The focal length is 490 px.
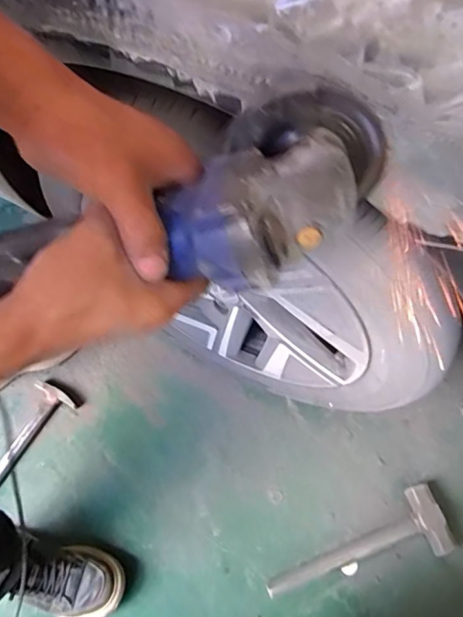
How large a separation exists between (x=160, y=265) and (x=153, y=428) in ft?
2.384

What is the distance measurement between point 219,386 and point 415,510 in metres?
0.408

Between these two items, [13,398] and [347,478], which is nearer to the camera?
[347,478]

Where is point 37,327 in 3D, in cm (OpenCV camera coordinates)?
(-10.7, 1.0, 26.9)

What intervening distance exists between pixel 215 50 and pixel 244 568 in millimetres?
792

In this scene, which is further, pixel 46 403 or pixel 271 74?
pixel 46 403

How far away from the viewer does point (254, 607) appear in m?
0.795

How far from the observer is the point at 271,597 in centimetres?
79.5

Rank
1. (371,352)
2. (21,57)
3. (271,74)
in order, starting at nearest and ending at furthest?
(21,57) < (271,74) < (371,352)

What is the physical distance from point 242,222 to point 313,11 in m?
0.127

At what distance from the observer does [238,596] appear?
0.805 meters

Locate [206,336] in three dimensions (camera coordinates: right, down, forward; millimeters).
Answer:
(-48, 53, 921)

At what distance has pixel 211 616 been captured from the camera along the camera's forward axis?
31.39 inches

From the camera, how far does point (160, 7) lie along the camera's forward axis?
1.019ft

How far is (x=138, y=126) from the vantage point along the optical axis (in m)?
0.274

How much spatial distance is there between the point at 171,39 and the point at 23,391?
0.852m

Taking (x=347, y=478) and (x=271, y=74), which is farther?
(x=347, y=478)

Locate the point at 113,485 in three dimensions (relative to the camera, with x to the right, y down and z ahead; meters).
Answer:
(-0.218, 0.328, 0.909)

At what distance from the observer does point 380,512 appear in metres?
0.851

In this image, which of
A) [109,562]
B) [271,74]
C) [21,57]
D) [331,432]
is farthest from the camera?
[331,432]

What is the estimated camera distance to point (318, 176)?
0.895ft

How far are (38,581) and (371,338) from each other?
2.123 feet

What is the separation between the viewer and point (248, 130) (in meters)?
0.302
